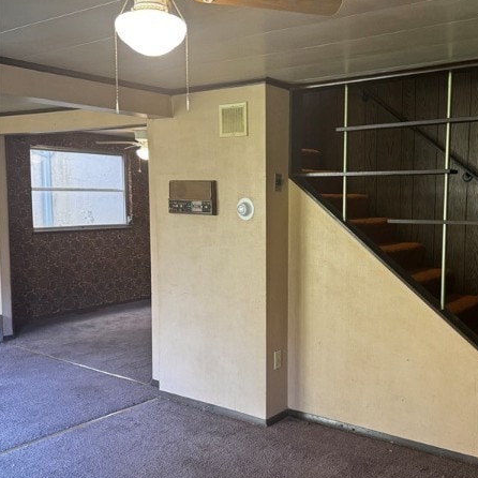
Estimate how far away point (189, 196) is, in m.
3.836
